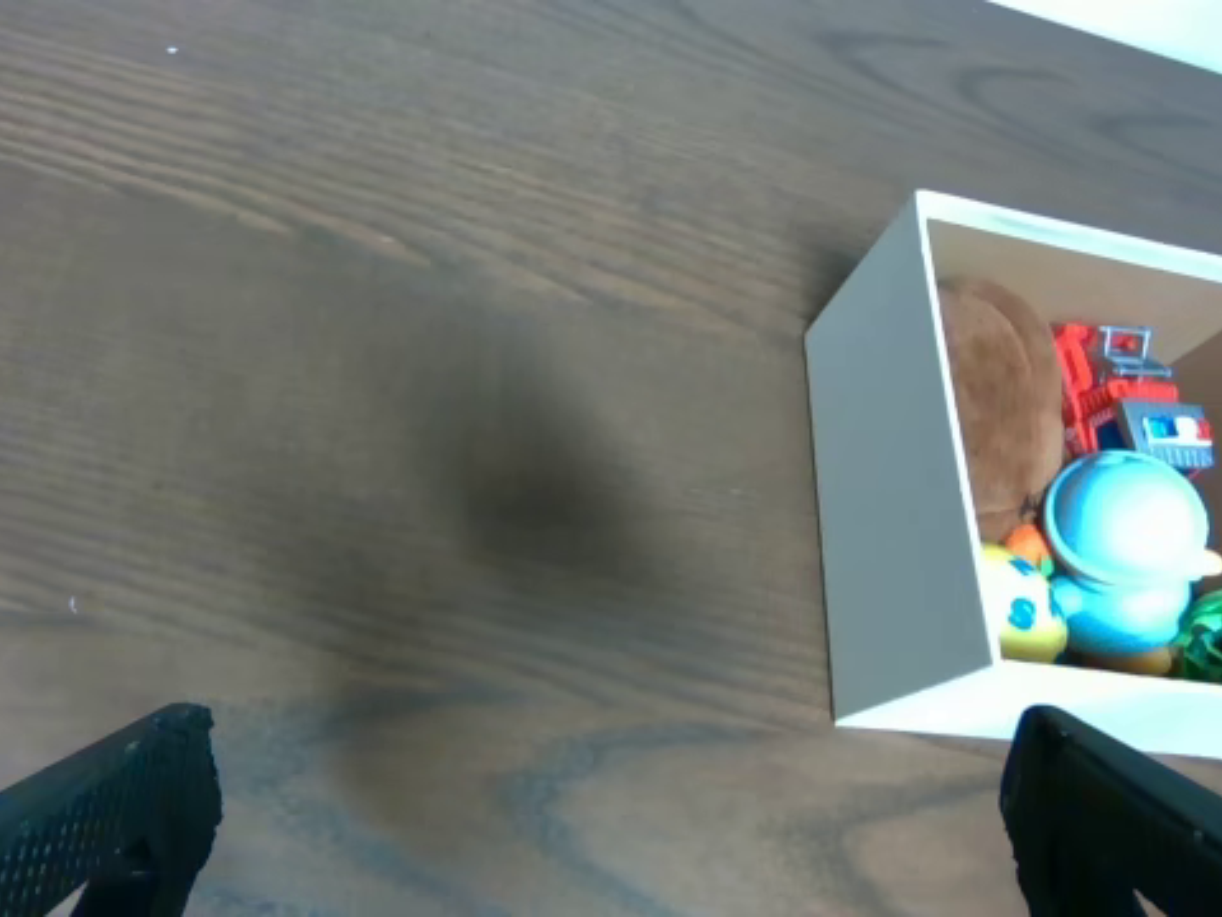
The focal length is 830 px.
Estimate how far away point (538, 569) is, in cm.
32.4
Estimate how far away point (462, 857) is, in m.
0.273
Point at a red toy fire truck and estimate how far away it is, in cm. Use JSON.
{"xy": [1129, 411], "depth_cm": 33.6}
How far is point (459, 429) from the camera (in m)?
0.342
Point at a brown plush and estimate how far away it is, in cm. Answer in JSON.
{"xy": [996, 332], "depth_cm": 31.0}
